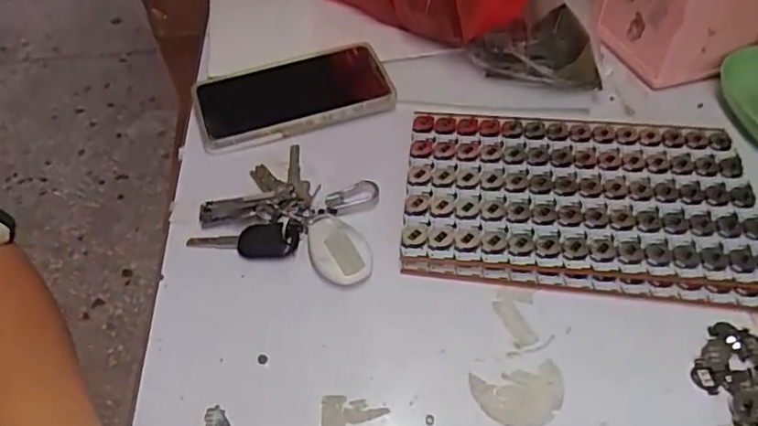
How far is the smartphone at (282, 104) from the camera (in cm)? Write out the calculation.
Edges: (197, 120), (388, 74)
Real span parallel to the image plane ≈ 17.3 cm
Span in the image = √((388 - 197)² + (120 - 74)²) = 196 px
Focal length ≈ 590 px
Distance = focal length × real span / span in the image = 590 × 17.3 / 196 = 52.1 cm
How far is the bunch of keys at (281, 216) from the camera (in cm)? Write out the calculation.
Edges: (199, 208), (371, 252)
Real span parallel to the image plane ≈ 13.1 cm
Span in the image = √((371 - 199)² + (252 - 208)²) = 178 px
Distance = focal length × real span / span in the image = 590 × 13.1 / 178 = 43.4 cm
